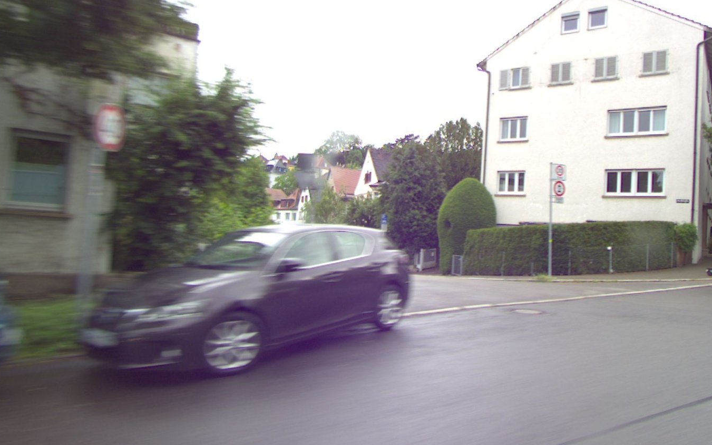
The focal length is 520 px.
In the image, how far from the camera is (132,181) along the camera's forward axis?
12.1m

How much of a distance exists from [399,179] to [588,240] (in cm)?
1547

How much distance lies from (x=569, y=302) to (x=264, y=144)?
6.99m

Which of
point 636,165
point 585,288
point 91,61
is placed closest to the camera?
point 91,61

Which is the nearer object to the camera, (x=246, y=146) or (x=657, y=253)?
(x=246, y=146)

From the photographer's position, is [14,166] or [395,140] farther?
[395,140]

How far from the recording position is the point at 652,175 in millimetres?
27447

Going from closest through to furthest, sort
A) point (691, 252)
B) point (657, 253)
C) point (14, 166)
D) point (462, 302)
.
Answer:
point (462, 302)
point (14, 166)
point (657, 253)
point (691, 252)

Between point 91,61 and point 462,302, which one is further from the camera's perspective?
point 462,302

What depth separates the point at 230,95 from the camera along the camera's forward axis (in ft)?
40.4

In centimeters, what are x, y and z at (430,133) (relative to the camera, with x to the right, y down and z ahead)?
(627, -713, 4256)

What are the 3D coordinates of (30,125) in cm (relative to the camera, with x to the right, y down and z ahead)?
(-583, -168, 988)

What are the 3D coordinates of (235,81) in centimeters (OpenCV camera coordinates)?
(-241, -274, 1073)

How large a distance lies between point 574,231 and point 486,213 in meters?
7.81

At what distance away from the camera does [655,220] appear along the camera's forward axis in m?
20.4

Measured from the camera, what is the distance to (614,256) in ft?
65.8

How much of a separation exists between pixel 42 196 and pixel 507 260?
694 inches

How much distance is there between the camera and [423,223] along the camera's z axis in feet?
110

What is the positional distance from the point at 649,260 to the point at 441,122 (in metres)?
25.9

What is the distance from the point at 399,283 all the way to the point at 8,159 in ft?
24.9

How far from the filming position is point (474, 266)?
25046 mm

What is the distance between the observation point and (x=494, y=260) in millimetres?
23108

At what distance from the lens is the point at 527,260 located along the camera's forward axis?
21.7 meters
